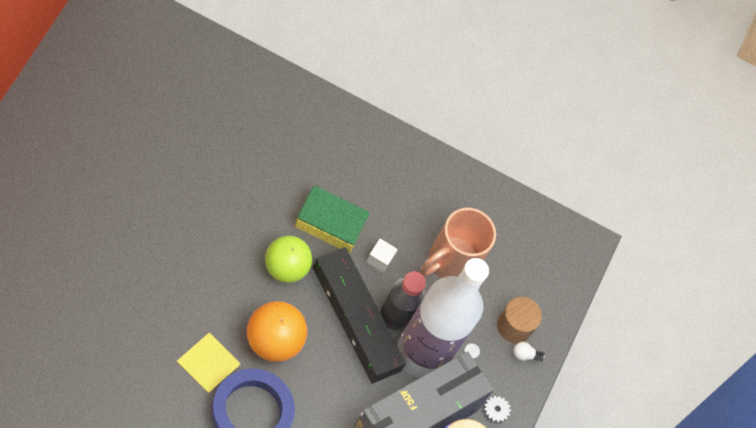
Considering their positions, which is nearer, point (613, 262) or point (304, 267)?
point (304, 267)

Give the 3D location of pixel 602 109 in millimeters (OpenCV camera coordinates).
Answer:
(456, -213, 3945)

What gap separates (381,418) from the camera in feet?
8.309

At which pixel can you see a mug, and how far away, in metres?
(460, 242), 2.762 metres

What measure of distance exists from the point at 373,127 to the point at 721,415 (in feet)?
2.301

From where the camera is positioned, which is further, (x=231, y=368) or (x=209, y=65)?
(x=209, y=65)

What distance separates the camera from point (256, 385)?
2.610 meters

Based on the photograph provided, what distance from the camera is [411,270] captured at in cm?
273.2

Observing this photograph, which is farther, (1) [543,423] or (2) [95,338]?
(1) [543,423]

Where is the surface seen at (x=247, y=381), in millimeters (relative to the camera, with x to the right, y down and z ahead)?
(-174, 223, 2590)

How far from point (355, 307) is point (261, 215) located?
0.194m

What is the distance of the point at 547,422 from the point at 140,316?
122.7cm

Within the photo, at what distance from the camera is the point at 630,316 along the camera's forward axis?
3.765 meters

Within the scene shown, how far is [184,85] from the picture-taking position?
2780mm

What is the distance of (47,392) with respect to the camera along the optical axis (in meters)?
2.551

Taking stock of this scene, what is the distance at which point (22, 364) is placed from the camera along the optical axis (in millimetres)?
2560

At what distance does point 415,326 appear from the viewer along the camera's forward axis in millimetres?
2568

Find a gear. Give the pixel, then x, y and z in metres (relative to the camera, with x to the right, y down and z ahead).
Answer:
[496, 415], at (0.162, 0.275, 2.654)

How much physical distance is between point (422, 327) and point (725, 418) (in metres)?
0.622
